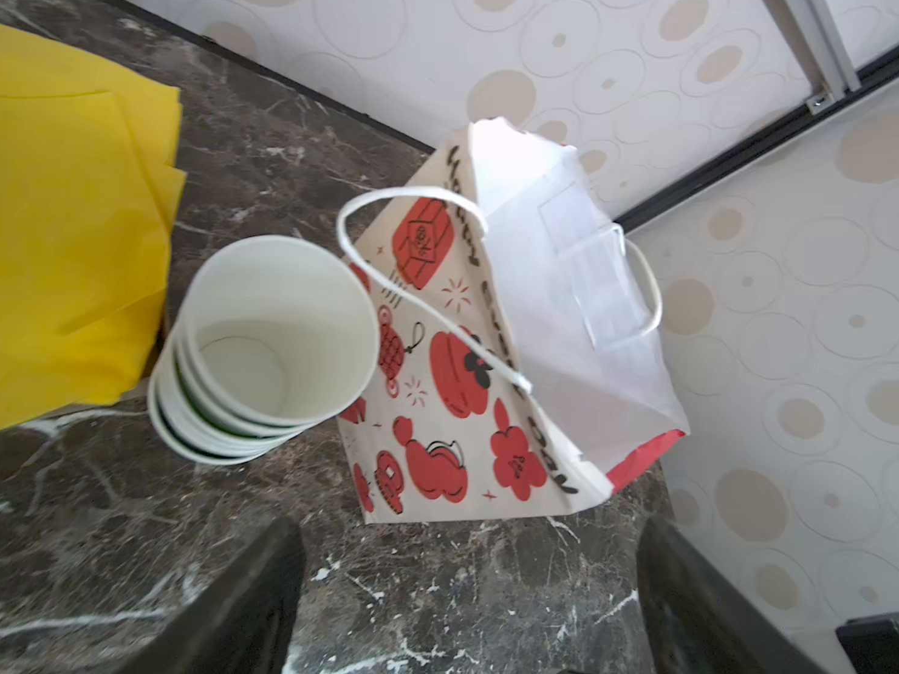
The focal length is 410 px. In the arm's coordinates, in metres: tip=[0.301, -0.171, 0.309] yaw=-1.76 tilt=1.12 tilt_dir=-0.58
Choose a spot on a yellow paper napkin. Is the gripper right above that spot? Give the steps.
Yellow paper napkin: at (17, 229)
Where the gripper would land: (214, 552)
Gap right in the picture ≈ -0.163 m
Gap up in the picture ≈ 0.162 m
Picture right, in the arm's axes = (cos(yaw), sin(yaw)) = (cos(-1.76), sin(-1.76)) = (-0.188, -0.982)
Picture up, in the arm's axes = (-sin(yaw), cos(yaw)) = (0.982, -0.188)
Move = gap right × picture right + gap up × picture up = -0.163 × (-0.188, -0.982) + 0.162 × (0.982, -0.188) = (0.190, 0.130) m
New position = tip + move = (0.301, -0.171) + (0.190, 0.130) = (0.491, -0.041) m
Distance to move = √(0.190² + 0.130²) = 0.230 m
Lined up (within 0.02 m)? 0.230 ≥ 0.02, so no
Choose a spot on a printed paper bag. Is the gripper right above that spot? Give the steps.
Printed paper bag: at (439, 387)
Where the gripper would land: (214, 552)
Gap right in the picture ≈ 0.082 m
Gap up in the picture ≈ 0.090 m
Picture right, in the arm's axes = (cos(yaw), sin(yaw)) = (cos(-1.76), sin(-1.76)) = (-0.188, -0.982)
Picture up, in the arm's axes = (-sin(yaw), cos(yaw)) = (0.982, -0.188)
Move = gap right × picture right + gap up × picture up = 0.082 × (-0.188, -0.982) + 0.090 × (0.982, -0.188) = (0.073, -0.097) m
New position = tip + move = (0.301, -0.171) + (0.073, -0.097) = (0.374, -0.268) m
Distance to move = √(0.073² + (-0.097)²) = 0.121 m
Lined up (within 0.02 m)? 0.121 ≥ 0.02, so no
